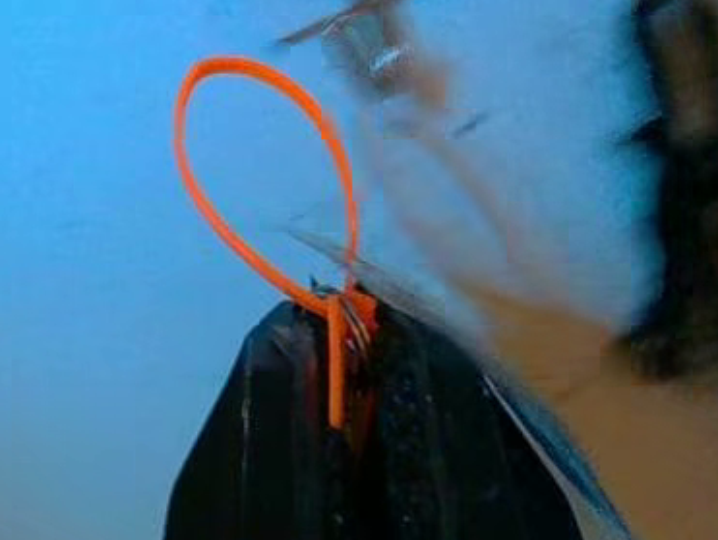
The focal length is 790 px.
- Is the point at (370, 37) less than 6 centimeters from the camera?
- No.
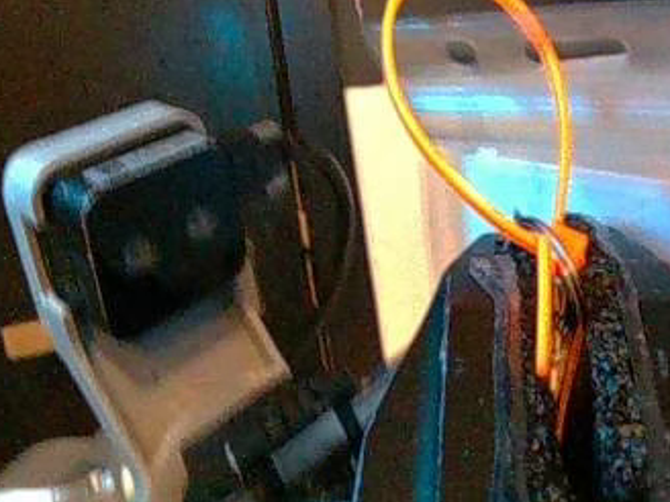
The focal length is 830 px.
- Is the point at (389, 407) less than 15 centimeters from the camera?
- Yes.
